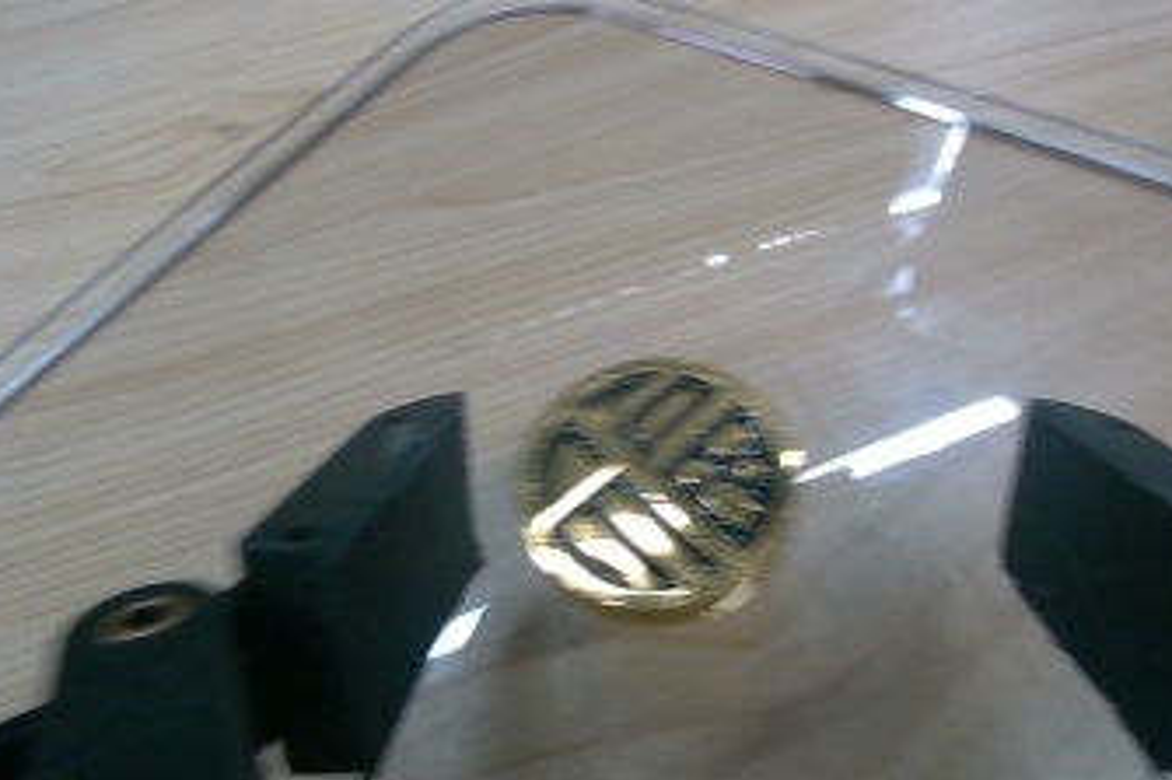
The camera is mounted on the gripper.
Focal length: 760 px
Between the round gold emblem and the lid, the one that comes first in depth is the round gold emblem.
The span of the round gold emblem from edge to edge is 0.031 m.
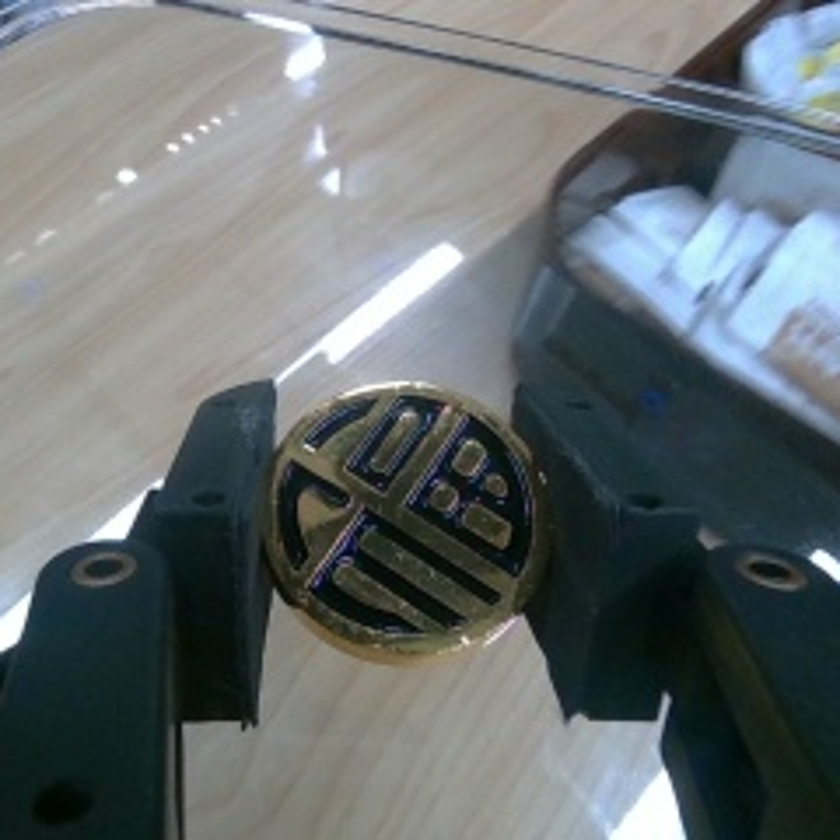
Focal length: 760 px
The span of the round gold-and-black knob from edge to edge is 0.033 m.
